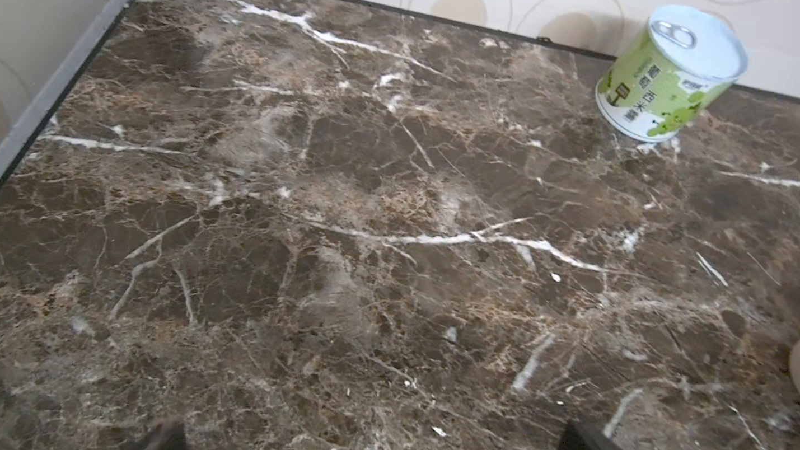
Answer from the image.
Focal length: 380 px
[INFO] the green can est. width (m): 0.068
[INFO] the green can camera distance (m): 0.265
